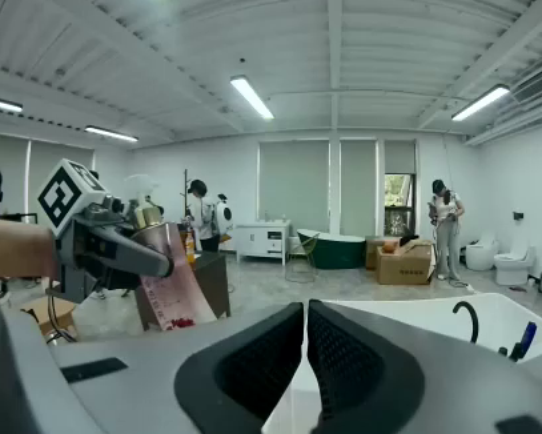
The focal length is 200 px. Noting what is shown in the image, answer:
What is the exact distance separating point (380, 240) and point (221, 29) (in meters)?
3.74

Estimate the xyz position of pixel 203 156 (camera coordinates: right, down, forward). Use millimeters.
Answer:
(-1618, -1387, 4579)

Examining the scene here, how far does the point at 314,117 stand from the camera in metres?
3.60

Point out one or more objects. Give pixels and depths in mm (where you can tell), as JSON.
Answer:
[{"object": "bathtub", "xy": [416, 322]}, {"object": "bottle", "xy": [189, 246], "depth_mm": 1677}]

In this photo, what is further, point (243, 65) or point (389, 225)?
point (389, 225)

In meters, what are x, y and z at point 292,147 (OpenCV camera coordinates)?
(0.429, -1.489, 4.107)

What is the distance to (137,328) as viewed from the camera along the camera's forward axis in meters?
1.83

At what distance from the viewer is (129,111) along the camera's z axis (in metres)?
3.23

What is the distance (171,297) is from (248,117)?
4128 mm

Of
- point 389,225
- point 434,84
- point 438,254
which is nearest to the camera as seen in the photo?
point 434,84

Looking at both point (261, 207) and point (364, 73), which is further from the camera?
point (261, 207)

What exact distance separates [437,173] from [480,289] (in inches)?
98.80

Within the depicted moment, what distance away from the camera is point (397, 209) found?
3.85 m

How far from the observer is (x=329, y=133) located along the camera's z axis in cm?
382.8

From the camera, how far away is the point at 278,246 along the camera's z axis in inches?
151.76

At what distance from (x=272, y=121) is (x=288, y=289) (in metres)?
3.16

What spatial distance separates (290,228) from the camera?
4.29 meters

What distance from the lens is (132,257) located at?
0.22m
